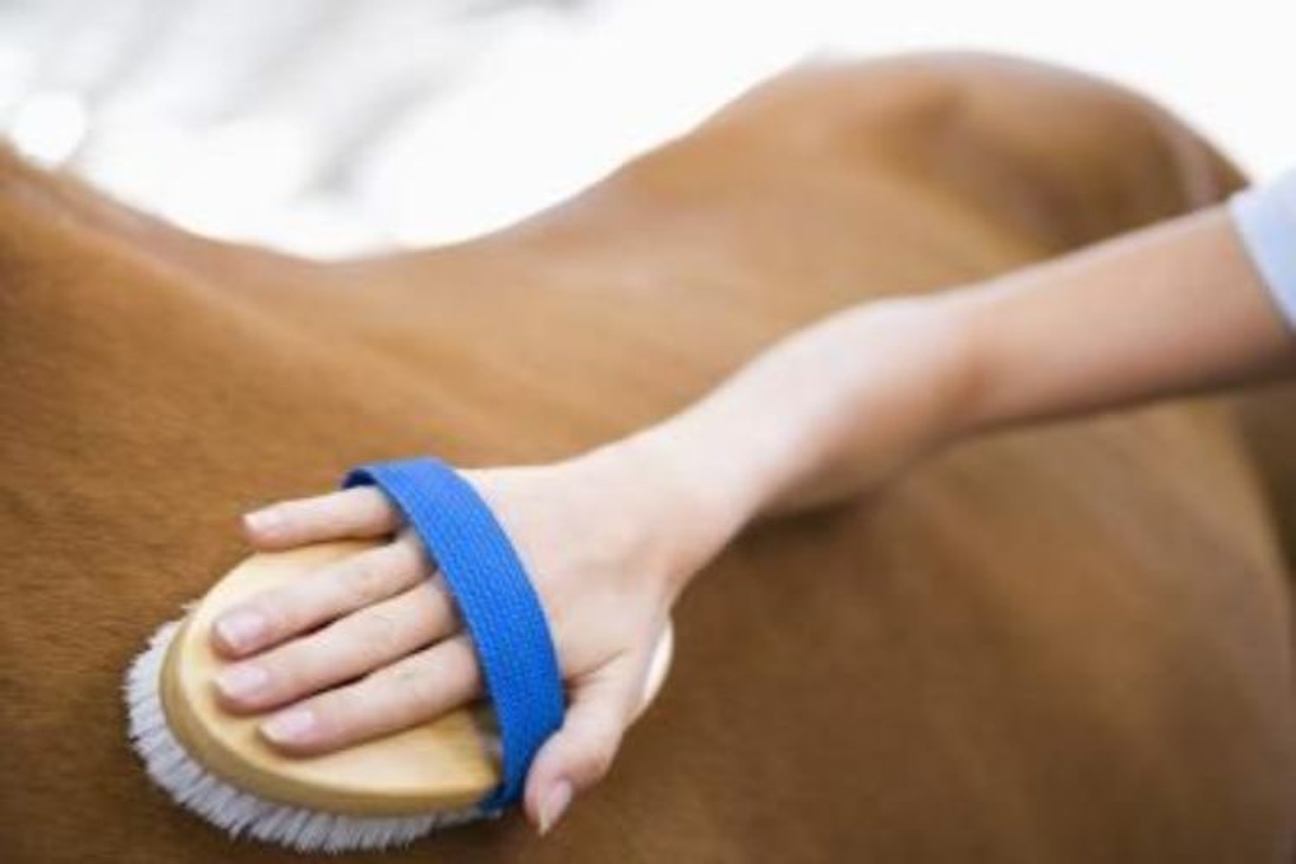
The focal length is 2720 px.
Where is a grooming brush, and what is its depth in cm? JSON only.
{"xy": [363, 771], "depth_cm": 86.6}
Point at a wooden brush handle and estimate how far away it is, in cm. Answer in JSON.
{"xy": [351, 769], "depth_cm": 86.4}
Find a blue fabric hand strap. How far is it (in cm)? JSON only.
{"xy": [484, 603], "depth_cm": 90.4}
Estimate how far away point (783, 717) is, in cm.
115.2
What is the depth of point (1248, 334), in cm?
120.7
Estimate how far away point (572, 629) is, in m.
0.949
